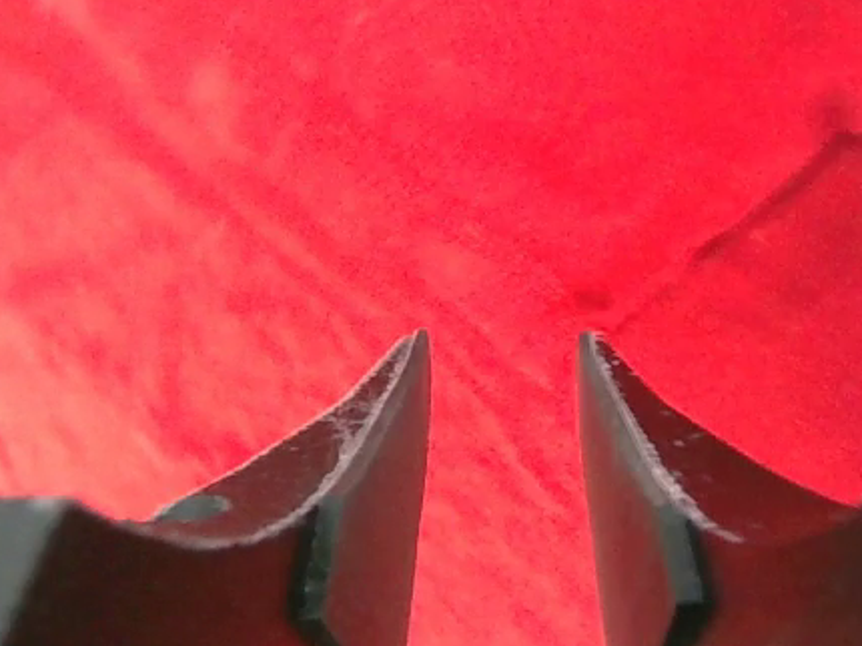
the red cloth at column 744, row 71 along-axis offset from the fingertips (inches): 2.2
the red cloth horizontal offset from tool tip (inches; count left as positive): -2.1
